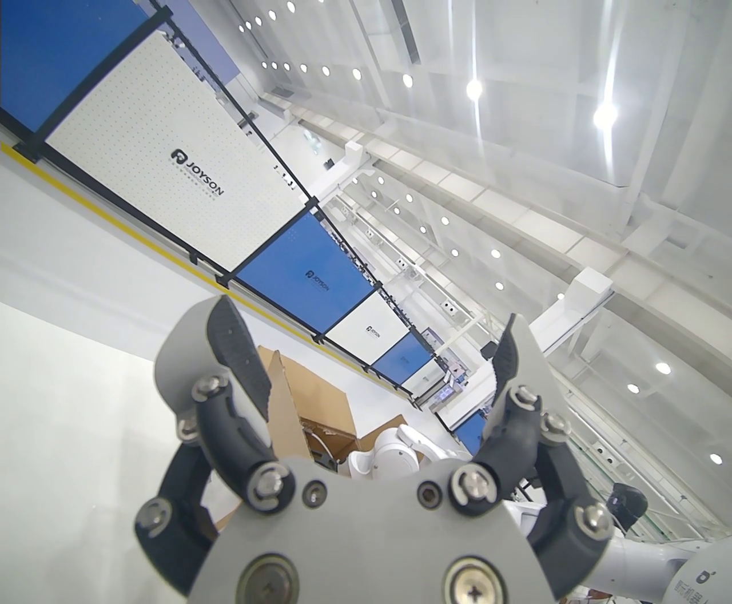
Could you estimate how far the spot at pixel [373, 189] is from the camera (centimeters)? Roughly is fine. 789 centimeters
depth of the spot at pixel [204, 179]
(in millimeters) 1963 millimeters
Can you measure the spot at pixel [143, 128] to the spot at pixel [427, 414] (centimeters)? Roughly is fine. 622 centimeters
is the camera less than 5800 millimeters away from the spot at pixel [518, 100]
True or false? true
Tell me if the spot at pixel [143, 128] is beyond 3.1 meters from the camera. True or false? false
